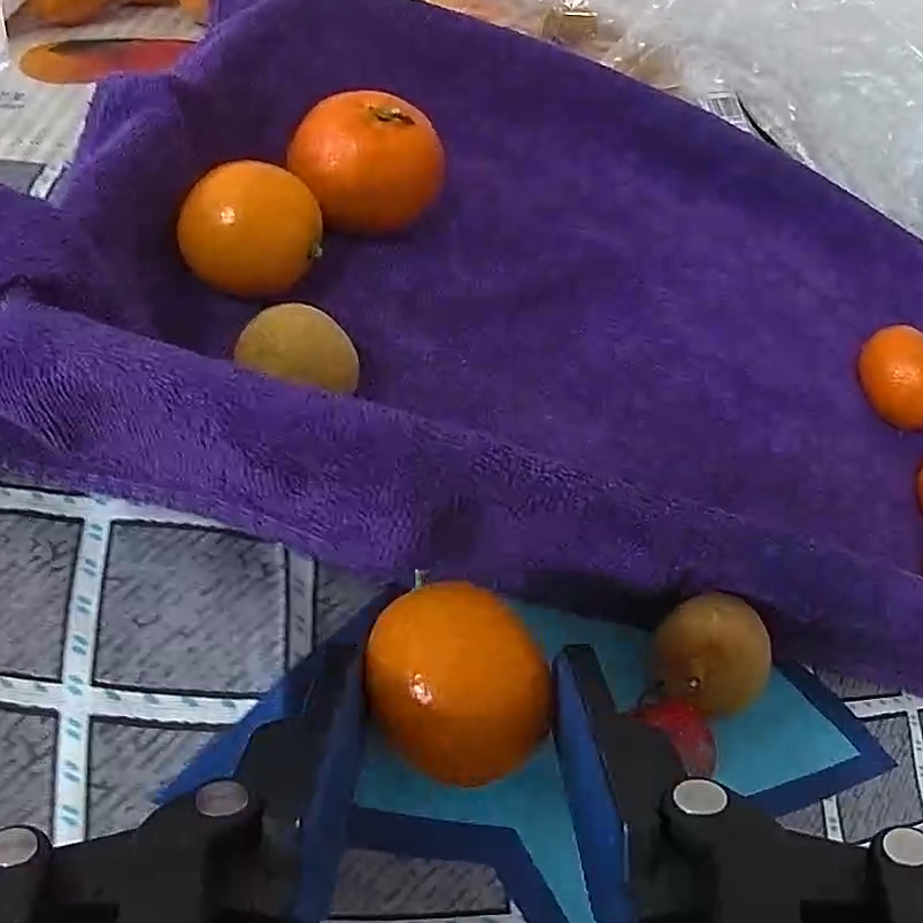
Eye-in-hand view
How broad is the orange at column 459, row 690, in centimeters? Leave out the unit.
2.9
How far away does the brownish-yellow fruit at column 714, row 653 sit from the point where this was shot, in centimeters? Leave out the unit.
13.3
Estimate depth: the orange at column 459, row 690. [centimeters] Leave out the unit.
10.6
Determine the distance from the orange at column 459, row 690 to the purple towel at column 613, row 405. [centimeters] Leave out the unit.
10.1
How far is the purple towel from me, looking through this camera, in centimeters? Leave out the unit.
18.2
